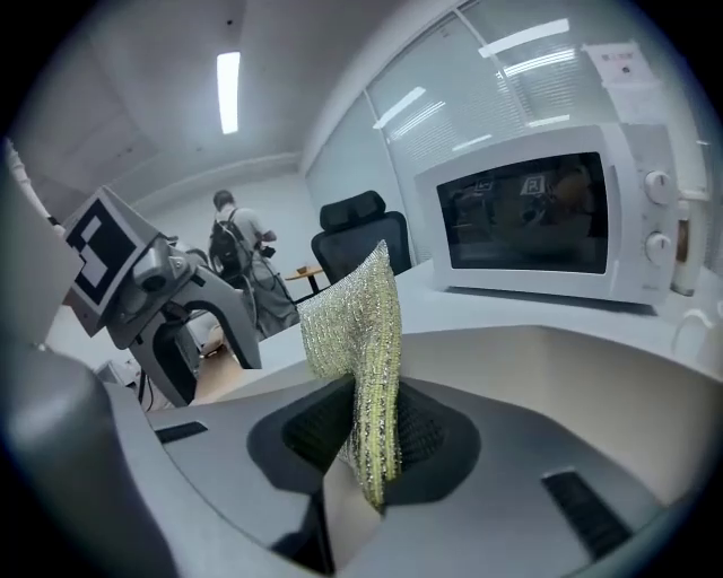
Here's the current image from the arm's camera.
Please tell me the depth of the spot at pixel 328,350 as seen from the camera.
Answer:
11.6 cm
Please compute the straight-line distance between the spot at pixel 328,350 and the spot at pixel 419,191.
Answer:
33.1 cm
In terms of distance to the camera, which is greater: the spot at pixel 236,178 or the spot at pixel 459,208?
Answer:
the spot at pixel 236,178
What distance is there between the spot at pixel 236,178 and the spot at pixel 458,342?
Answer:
374.0 cm
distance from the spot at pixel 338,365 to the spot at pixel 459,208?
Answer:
31.0 cm
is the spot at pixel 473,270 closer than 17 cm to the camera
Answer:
no
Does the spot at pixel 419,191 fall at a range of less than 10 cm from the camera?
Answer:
no
